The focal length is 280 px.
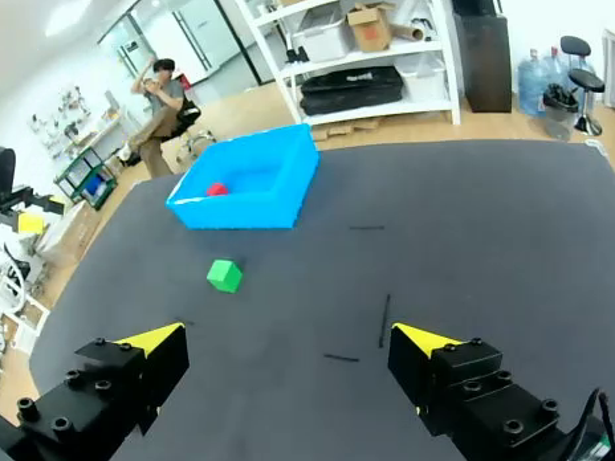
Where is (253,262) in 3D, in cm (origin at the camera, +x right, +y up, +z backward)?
(-7.3, -4.4, -37.7)

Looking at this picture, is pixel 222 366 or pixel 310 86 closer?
pixel 222 366

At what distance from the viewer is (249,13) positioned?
1321mm

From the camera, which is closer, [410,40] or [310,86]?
[410,40]

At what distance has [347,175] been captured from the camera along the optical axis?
427 mm

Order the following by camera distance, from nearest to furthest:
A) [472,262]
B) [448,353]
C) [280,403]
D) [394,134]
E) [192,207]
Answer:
[448,353] → [280,403] → [472,262] → [192,207] → [394,134]

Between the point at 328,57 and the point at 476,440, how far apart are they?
69.29 inches

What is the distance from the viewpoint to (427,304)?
256mm

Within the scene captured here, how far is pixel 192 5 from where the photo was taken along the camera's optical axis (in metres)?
2.573

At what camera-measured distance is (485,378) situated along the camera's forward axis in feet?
0.214

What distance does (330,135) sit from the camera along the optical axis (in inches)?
75.54

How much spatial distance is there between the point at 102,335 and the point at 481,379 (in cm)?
54.8

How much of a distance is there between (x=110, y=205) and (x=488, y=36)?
3887 mm

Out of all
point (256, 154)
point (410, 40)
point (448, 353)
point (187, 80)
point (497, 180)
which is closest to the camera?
point (448, 353)

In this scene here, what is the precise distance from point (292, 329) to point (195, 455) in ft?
0.622

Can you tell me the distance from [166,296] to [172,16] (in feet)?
13.482

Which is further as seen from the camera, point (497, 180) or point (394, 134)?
point (394, 134)

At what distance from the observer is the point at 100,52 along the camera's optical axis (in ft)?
9.063

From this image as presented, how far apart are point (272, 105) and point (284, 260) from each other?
8.895 ft

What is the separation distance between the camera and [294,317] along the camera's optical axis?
30.1 centimetres

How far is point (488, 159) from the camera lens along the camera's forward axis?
13.46 inches

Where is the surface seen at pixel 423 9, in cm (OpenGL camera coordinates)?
(79.2, 147.6, -132.4)

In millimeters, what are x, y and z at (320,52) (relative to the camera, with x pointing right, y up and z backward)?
(83, 1053, -1419)
